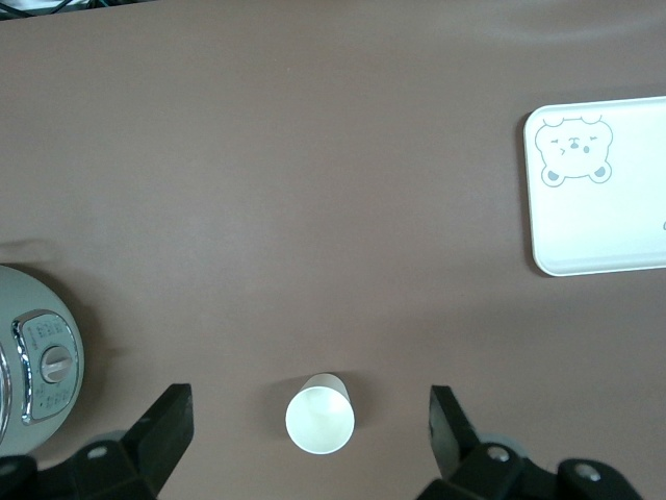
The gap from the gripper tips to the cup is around 313 millimeters.
